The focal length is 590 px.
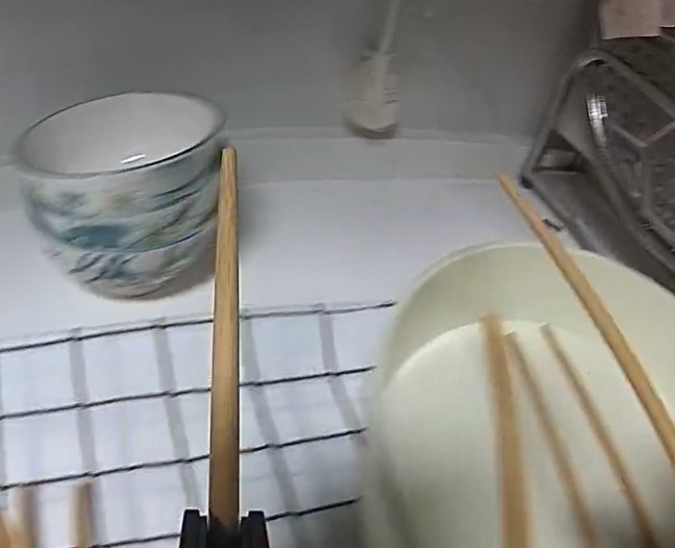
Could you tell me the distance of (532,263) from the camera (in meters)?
0.35

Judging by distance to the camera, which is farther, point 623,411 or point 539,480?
point 623,411

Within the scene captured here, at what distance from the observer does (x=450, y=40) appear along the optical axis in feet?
1.50

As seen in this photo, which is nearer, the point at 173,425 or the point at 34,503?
the point at 34,503

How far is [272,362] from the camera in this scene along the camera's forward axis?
32.9 centimetres

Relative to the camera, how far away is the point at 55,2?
0.32 metres

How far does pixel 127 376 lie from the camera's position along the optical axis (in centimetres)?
29.6

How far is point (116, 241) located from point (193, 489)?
0.13m

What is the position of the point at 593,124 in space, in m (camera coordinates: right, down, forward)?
(0.234, -0.141, 0.488)

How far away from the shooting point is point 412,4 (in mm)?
421

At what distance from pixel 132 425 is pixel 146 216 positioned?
0.11 metres

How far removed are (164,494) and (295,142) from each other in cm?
29.8

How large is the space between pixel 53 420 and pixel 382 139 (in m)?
0.35

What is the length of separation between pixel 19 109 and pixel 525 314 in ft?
1.20

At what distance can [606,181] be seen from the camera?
484 millimetres

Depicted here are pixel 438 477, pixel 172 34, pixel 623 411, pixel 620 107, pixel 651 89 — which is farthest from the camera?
pixel 620 107

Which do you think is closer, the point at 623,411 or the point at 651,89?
the point at 623,411

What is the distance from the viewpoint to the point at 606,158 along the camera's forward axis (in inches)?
18.98

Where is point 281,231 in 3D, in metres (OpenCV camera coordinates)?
(-0.041, -0.032, 0.433)

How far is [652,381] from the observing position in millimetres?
372

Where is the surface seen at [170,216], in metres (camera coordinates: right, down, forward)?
(-0.085, -0.031, 0.298)

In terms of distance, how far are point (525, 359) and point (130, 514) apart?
247 mm

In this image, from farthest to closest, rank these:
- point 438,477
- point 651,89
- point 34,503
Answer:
point 651,89 > point 438,477 > point 34,503
